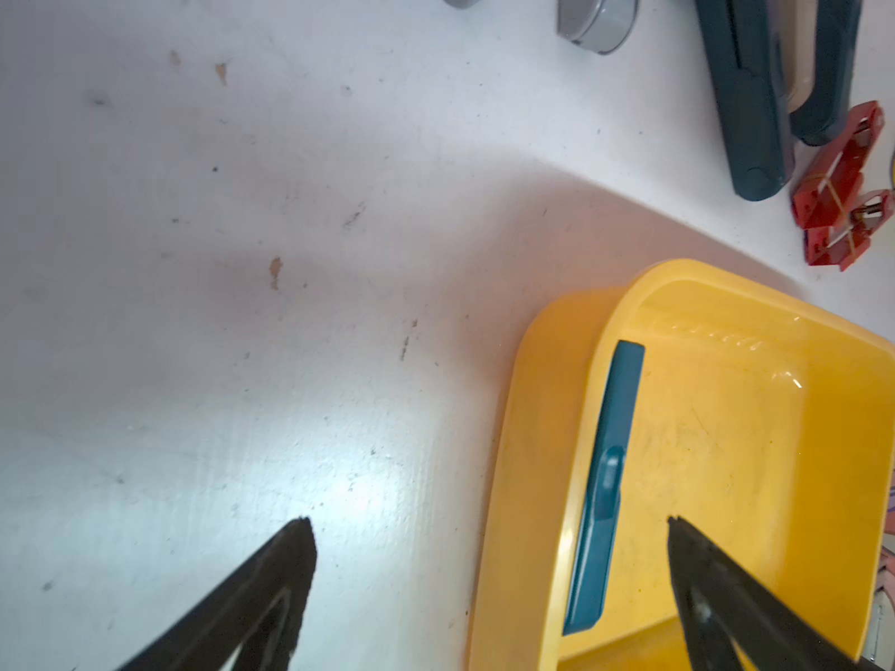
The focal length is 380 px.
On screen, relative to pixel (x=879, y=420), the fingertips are lower.
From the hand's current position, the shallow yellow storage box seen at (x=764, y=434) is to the right.
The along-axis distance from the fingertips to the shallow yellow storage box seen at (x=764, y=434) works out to 188 millimetres.
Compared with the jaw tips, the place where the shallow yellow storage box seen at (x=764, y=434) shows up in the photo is higher.
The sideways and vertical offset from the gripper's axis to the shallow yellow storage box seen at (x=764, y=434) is 242 millimetres right and 134 millimetres down.
